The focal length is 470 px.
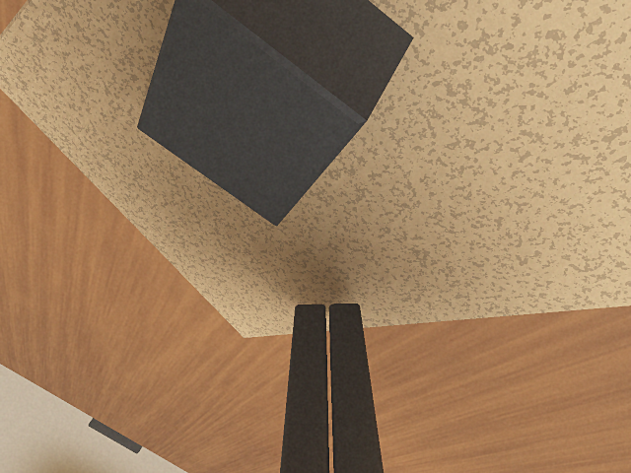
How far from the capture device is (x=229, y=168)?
66mm

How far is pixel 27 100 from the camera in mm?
112

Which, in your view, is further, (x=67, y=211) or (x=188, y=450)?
(x=188, y=450)

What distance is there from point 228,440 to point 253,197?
49.2cm

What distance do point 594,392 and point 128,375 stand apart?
40.8 centimetres

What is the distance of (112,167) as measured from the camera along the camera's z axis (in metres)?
0.118

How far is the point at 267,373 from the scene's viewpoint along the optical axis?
35.0cm

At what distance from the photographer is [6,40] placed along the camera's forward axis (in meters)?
0.101

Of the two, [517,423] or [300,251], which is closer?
[300,251]

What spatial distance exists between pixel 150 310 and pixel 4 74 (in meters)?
0.262

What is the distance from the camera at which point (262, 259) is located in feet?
0.400

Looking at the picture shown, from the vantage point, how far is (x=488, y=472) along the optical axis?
328mm

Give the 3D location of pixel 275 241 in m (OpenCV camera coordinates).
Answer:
(-0.010, 0.001, 0.115)

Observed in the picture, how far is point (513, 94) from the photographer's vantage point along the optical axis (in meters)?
0.070

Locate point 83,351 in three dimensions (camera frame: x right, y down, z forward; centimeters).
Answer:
(-23.1, 11.4, 47.2)

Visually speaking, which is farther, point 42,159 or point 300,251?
point 42,159

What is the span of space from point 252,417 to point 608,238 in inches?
15.50
